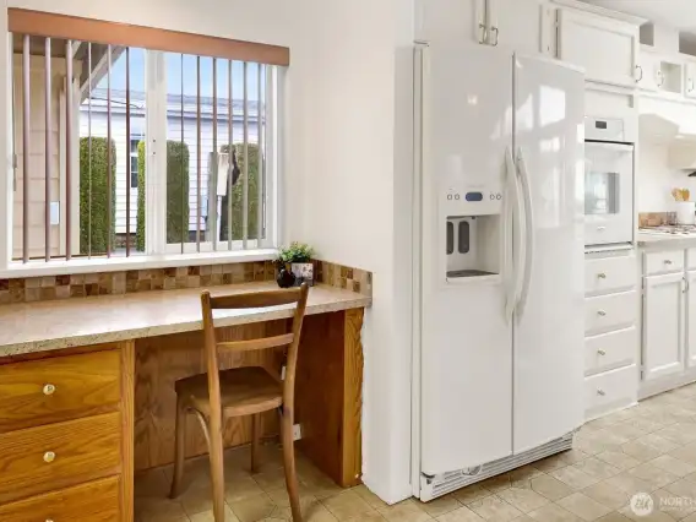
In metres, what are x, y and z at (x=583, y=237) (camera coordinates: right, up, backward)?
(1.15, 0.12, -2.92)

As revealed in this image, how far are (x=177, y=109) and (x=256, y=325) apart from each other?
3.55 ft

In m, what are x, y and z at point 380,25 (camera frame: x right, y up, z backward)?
(0.13, 0.95, -2.41)

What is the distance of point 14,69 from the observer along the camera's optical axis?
2452mm

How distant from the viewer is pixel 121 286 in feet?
8.68

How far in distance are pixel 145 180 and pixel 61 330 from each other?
99 centimetres

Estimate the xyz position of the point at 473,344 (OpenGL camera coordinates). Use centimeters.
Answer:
(53, -35, -251)

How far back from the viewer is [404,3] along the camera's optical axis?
2356 millimetres

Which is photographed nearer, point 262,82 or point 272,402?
point 272,402

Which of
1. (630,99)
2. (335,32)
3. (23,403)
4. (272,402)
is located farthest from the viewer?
(630,99)

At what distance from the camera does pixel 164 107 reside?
2.73 meters

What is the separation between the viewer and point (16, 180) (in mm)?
2456

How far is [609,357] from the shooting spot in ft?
11.0

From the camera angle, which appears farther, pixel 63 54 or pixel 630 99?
pixel 630 99

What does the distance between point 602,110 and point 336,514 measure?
2.51 m

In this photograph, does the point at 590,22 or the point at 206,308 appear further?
the point at 590,22

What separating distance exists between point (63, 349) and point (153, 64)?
1.40 meters

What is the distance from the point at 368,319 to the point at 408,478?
0.68 meters

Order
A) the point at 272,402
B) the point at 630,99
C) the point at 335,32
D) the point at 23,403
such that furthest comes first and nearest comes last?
the point at 630,99 > the point at 335,32 > the point at 272,402 > the point at 23,403

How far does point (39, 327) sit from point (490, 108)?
6.13 feet

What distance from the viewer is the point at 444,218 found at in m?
2.39

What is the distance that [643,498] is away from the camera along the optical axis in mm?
2475

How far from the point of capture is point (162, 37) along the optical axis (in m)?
2.62
